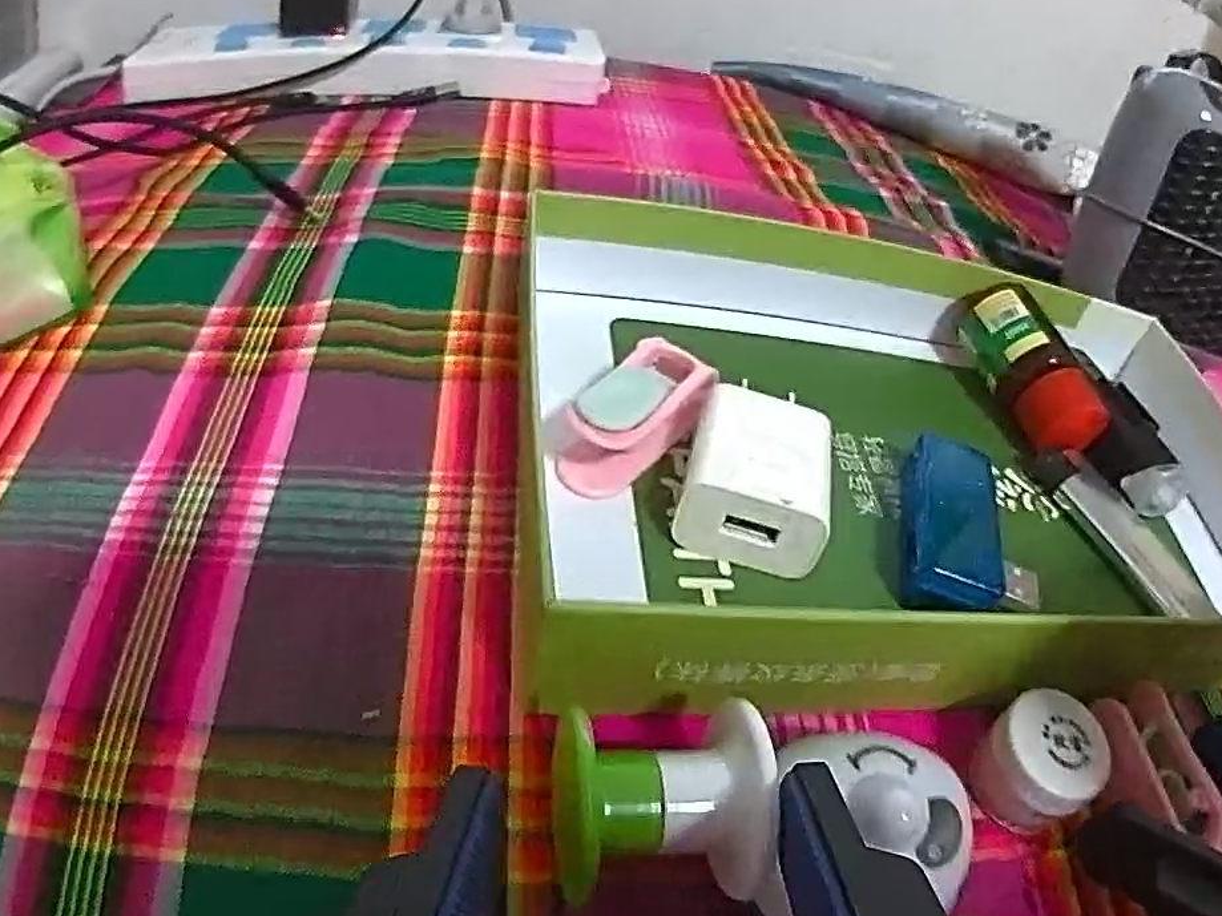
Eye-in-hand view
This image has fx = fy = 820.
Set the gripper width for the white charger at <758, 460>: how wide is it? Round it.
3 centimeters
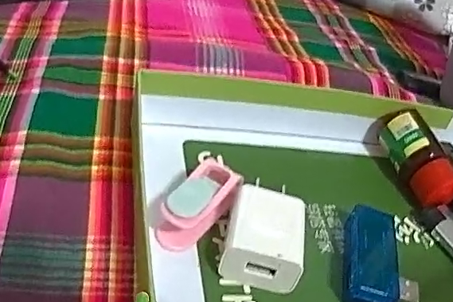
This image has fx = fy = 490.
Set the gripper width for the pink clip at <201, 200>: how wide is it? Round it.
2 centimeters
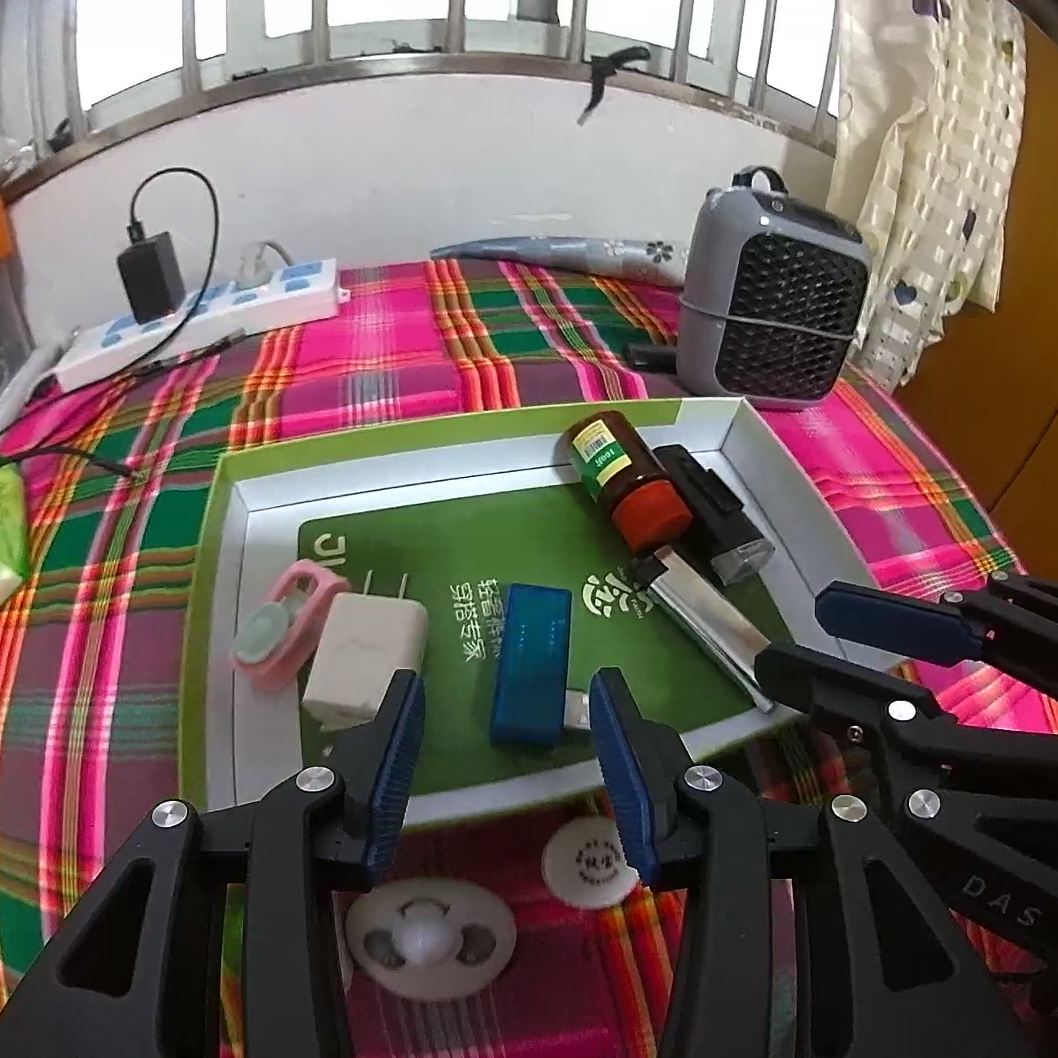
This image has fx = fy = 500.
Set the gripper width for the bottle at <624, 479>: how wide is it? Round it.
3 centimeters
